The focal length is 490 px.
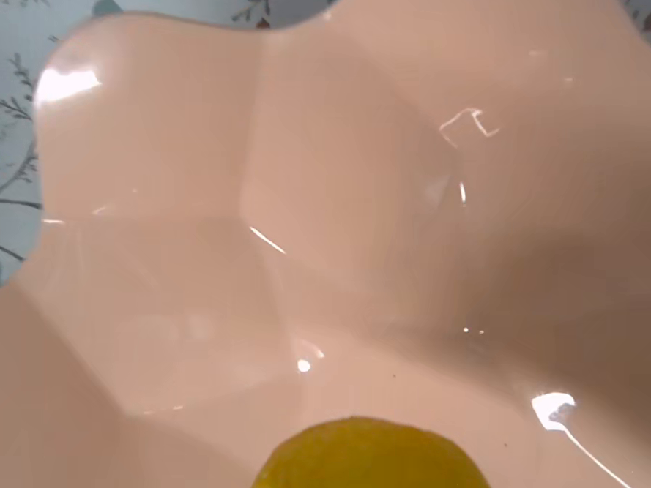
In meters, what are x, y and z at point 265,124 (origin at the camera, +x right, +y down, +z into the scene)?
(-0.015, -0.029, 0.135)

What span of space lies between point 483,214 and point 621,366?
2.24 inches

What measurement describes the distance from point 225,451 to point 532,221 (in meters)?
0.12

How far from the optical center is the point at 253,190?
0.15 metres

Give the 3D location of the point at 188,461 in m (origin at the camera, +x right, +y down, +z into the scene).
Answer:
(-0.043, 0.065, 0.158)

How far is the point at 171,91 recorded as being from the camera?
126 millimetres

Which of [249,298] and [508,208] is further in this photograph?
[249,298]

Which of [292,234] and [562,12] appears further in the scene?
[292,234]

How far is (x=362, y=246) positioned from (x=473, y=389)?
2.18 inches

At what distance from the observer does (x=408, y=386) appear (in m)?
0.16

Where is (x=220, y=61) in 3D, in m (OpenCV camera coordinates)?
(-0.025, -0.041, 0.125)

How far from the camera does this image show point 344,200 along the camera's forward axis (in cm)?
14.6

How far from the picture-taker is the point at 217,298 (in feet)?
0.51

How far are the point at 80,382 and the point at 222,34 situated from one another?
0.327ft

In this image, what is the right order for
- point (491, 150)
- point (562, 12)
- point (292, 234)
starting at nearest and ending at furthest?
point (562, 12) → point (491, 150) → point (292, 234)

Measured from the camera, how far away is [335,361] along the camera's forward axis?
0.529 feet

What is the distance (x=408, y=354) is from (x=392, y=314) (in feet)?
0.04

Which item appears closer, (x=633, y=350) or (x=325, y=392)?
(x=633, y=350)

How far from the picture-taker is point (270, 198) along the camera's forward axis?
0.482 ft

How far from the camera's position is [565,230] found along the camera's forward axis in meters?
0.13

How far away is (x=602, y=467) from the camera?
0.14m

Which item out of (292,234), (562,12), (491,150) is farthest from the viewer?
(292,234)

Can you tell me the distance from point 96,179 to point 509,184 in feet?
0.35
